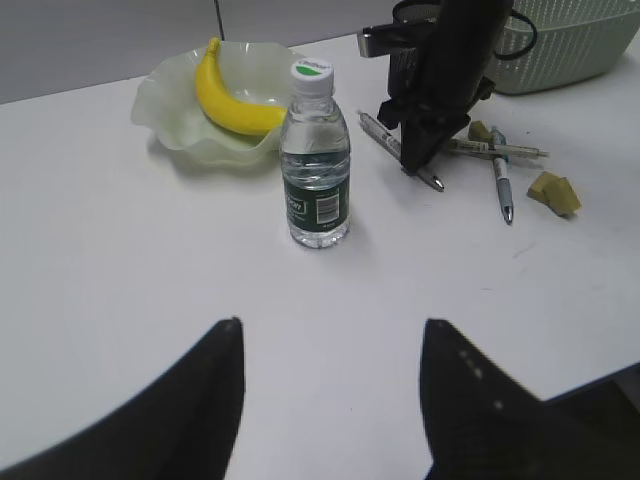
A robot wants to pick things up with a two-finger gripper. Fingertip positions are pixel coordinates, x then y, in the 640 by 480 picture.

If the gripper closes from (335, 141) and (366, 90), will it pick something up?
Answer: No

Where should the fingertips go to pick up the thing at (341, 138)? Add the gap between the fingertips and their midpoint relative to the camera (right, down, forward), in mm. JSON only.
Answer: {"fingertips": [[276, 114], [351, 110]], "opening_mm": 56, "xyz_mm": [-5, -81, 364]}

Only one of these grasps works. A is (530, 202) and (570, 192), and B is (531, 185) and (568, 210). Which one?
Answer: A

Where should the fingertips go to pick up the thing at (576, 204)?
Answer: [[534, 208], [574, 187]]

